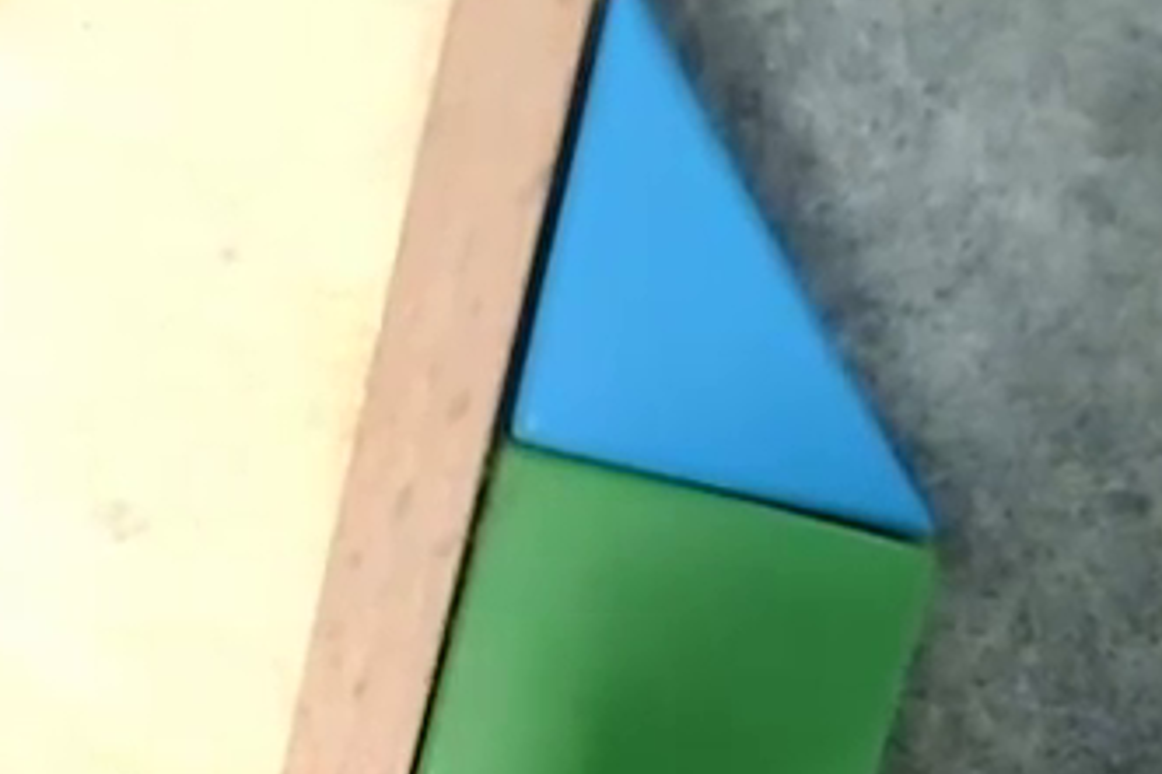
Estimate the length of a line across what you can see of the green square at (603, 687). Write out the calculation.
Real span ≈ 3.5 cm
Opposite edges: (449, 649), (880, 756)
Apparent span = √((880 − 449)² + (756 − 649)²) = 444 px
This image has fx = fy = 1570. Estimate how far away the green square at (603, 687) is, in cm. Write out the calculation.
Depth = focal length × real span / apparent span = 1570 × 3.5 / 444 = 12.4 cm
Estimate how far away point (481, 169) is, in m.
0.116
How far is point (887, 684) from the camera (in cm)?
12.6
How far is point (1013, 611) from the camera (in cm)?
13.5
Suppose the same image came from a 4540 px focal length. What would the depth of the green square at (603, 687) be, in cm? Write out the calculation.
Depth = focal length × real span / apparent span = 4540 × 3.5 / 444 = 35.8 cm
